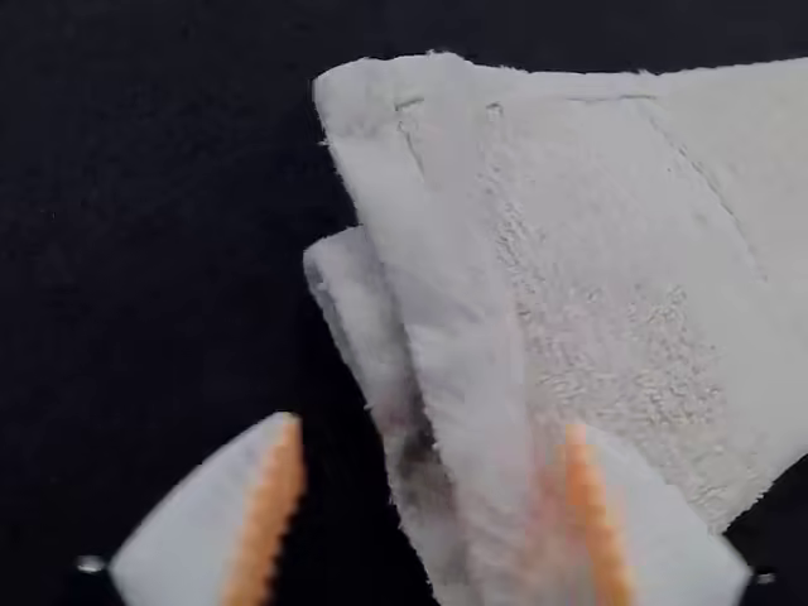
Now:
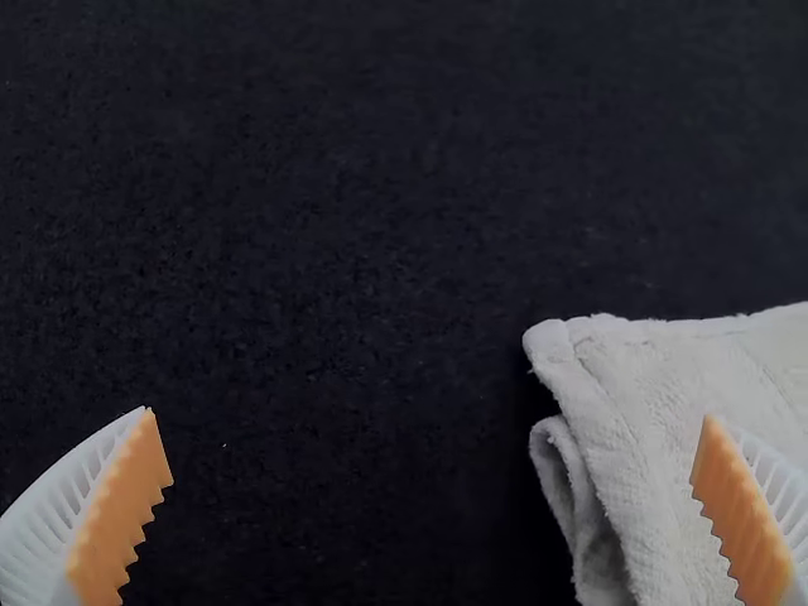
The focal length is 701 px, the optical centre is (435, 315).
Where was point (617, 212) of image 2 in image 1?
out of view
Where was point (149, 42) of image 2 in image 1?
out of view
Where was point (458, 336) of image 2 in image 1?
[212, 155]
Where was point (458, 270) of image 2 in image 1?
[215, 78]
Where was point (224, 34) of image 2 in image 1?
out of view
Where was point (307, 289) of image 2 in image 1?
[41, 149]
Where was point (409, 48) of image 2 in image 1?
out of view
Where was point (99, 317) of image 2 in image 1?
out of view
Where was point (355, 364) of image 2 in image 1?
[87, 220]
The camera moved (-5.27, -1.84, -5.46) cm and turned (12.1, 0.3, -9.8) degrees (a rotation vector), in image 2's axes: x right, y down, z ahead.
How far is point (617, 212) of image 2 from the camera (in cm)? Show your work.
Same point in image 1: out of view, so can't triangulate
Depth ≈ 24.4 cm
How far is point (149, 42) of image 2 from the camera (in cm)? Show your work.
Same point in image 1: out of view, so can't triangulate
Depth ≈ 23.3 cm
